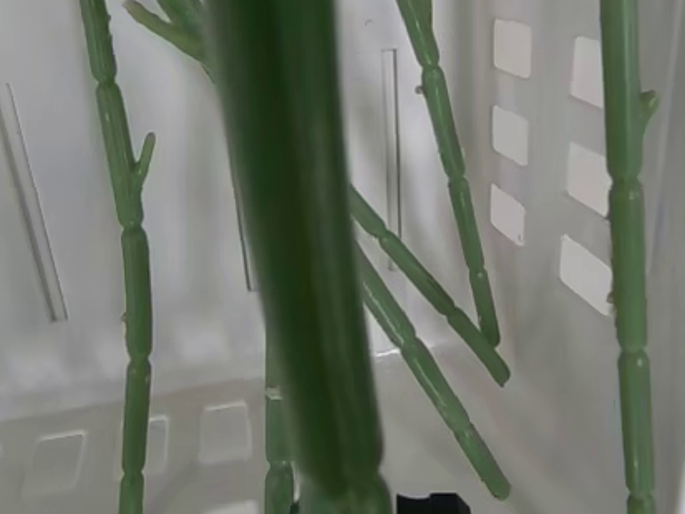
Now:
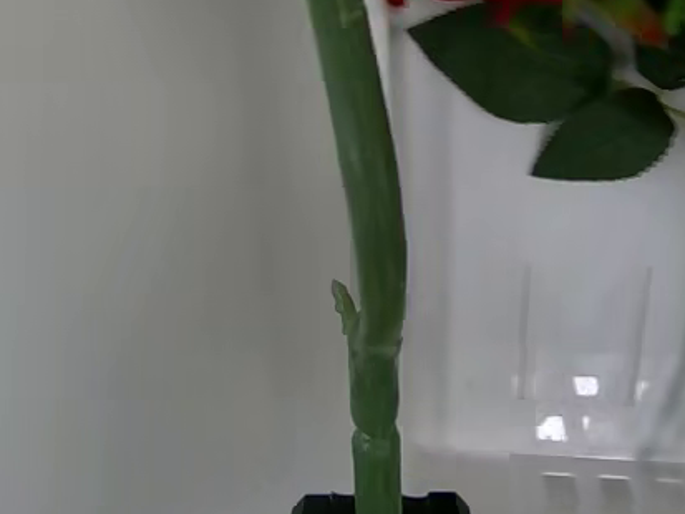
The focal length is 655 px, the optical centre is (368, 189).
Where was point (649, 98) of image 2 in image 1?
out of view
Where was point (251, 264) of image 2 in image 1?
out of view
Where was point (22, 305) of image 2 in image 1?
out of view
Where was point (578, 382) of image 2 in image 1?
out of view
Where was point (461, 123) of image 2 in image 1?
out of view
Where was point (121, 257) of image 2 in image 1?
out of view
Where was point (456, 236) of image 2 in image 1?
out of view
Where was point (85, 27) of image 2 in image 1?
out of view
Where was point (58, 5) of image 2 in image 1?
out of view
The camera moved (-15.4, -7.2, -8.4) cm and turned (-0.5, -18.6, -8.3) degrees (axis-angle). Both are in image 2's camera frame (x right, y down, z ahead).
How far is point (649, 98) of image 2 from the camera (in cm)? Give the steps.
Same point in image 1: out of view, so can't triangulate
Depth by eye: about 23.6 cm
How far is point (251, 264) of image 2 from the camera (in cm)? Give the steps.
Same point in image 1: out of view, so can't triangulate
Depth by eye: about 31.1 cm
